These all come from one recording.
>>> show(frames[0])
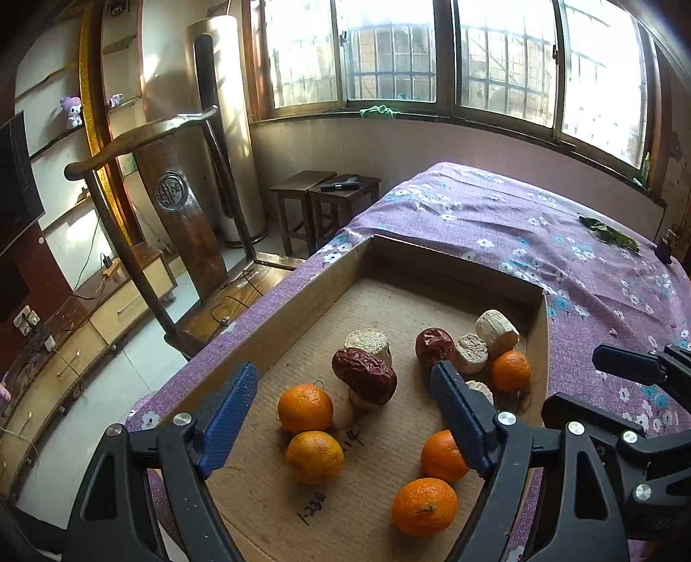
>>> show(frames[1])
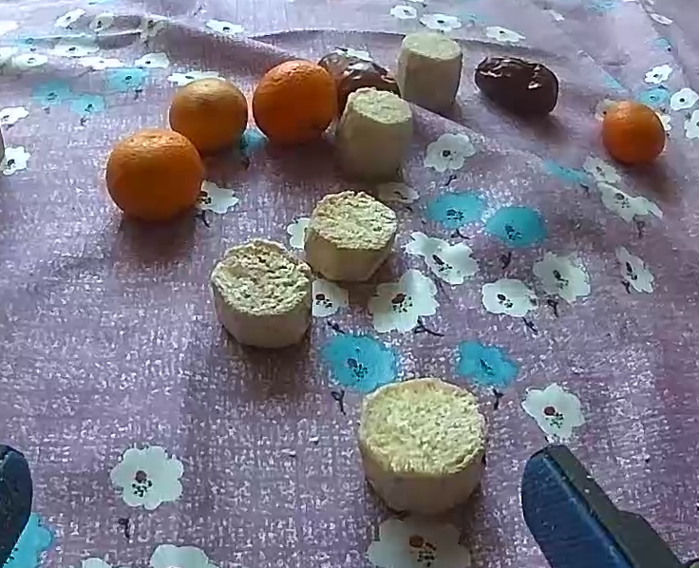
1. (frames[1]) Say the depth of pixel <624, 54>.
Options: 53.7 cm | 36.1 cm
36.1 cm
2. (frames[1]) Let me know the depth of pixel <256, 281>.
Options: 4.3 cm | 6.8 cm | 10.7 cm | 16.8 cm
16.8 cm
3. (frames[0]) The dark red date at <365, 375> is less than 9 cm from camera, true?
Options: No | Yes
No
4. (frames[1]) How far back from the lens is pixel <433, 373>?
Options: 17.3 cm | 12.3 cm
17.3 cm
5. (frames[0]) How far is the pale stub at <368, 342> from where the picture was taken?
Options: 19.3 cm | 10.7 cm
19.3 cm
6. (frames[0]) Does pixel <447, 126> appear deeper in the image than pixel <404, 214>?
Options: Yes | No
Yes
